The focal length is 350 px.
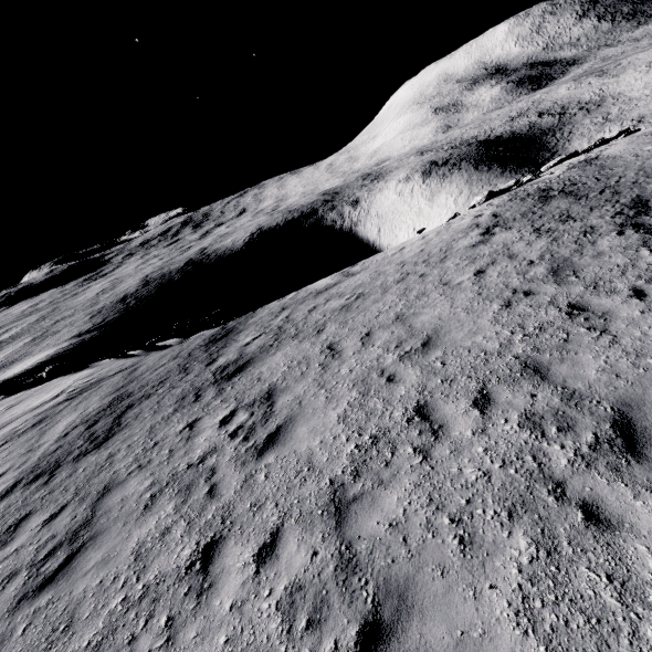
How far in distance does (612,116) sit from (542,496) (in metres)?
100

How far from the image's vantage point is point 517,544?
386cm

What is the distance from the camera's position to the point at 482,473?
4.78 meters

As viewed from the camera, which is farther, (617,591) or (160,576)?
(160,576)

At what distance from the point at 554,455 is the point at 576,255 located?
6.87m

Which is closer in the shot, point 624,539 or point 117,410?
point 624,539

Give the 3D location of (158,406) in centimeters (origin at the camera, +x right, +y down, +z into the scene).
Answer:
(-508, 246, 1073)

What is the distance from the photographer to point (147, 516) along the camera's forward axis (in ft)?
21.4

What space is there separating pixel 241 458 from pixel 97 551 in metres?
2.84

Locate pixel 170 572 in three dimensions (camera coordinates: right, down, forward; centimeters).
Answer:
(-233, 372, 522)

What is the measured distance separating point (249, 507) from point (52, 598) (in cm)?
344

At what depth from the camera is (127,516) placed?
6.73 m

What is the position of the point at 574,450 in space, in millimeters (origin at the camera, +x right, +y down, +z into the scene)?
(3275, 1647, 4584)

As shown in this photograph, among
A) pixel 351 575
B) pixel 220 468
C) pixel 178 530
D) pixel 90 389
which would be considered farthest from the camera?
pixel 90 389

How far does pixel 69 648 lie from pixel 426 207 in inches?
3271

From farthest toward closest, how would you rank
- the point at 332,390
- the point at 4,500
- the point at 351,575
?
1. the point at 4,500
2. the point at 332,390
3. the point at 351,575

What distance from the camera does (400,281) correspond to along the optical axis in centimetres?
1252

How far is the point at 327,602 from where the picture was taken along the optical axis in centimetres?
405

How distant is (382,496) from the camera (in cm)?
504

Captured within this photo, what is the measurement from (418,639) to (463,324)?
20.7 feet

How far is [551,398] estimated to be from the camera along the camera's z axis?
18.0 ft

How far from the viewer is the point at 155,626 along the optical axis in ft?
15.0

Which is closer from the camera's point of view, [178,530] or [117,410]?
[178,530]
